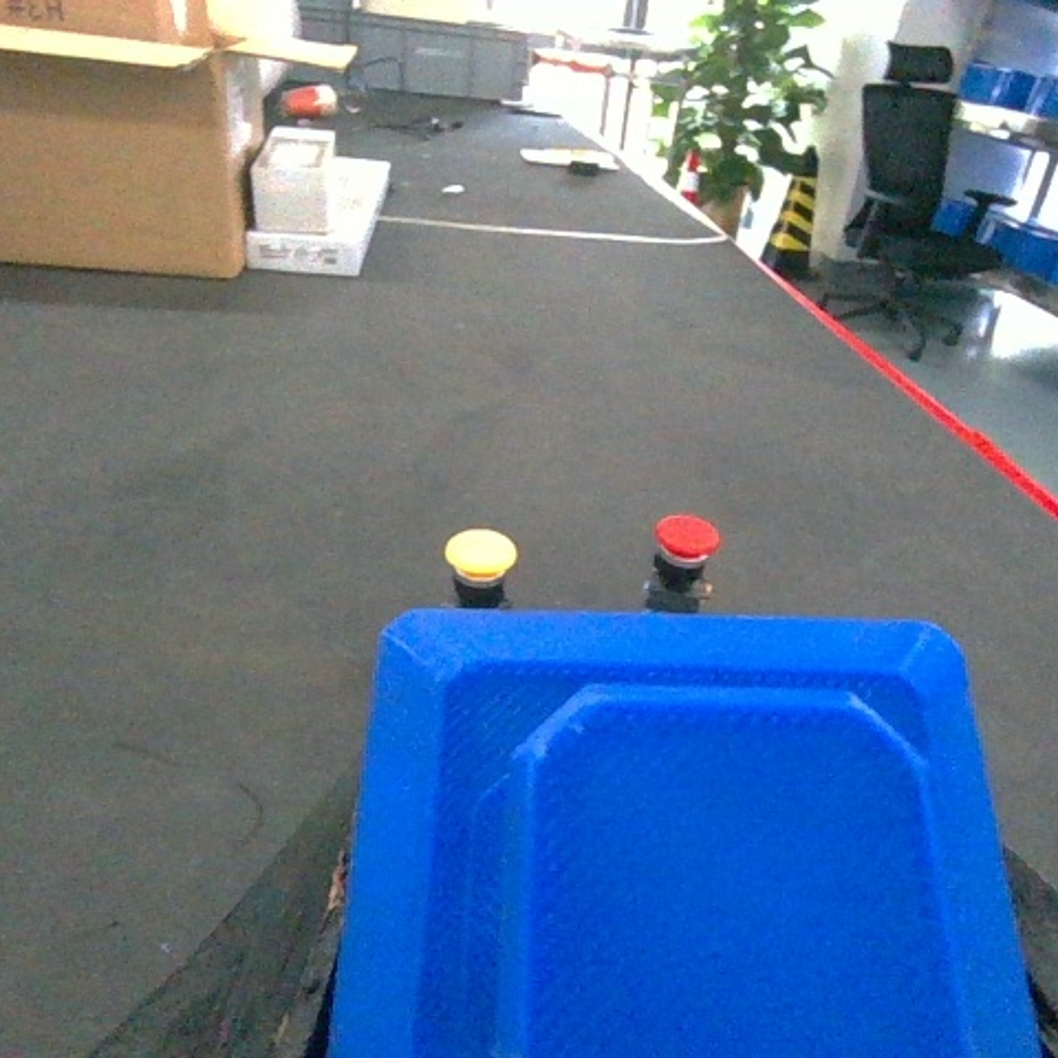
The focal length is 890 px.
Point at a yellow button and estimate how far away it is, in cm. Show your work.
Location: (479, 556)
Edges: (446, 556), (516, 556)
Size in pixels = 516 - 446 = 70 px
Physical size ~ 3.8 cm
Distance from the camera = focal length * physical size / size in pixels = 890 * 3.8 / 70 = 48.3 cm
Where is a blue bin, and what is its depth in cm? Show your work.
Location: (651, 832)
Edges: (355, 834), (997, 834)
Size in pixels = 997 - 355 = 642 px
Physical size ~ 4.8 cm
Distance from the camera = focal length * physical size / size in pixels = 890 * 4.8 / 642 = 6.7 cm
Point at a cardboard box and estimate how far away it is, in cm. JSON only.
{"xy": [362, 181], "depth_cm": 138.9}
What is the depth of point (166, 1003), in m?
0.062
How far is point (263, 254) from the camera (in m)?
1.097
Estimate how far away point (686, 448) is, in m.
0.823
